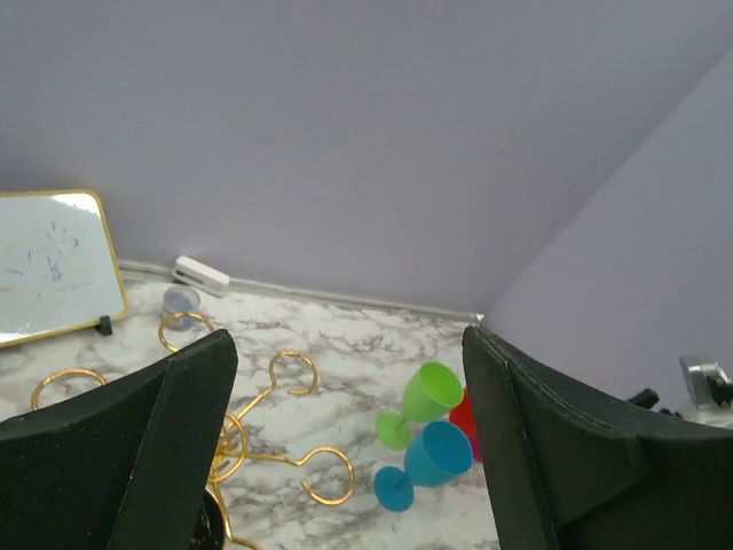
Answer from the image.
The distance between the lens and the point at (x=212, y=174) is 73.5 centimetres.
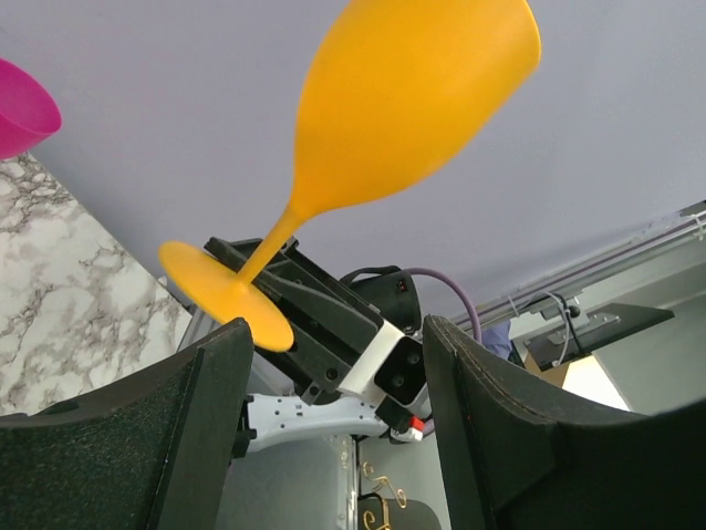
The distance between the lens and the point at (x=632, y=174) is 68.0 centimetres.
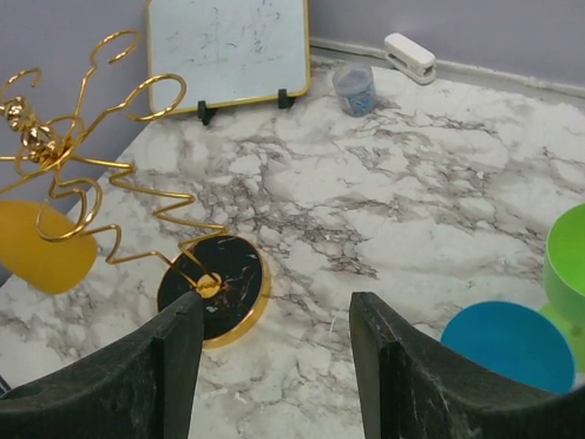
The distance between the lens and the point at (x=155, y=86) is 83.0 centimetres.
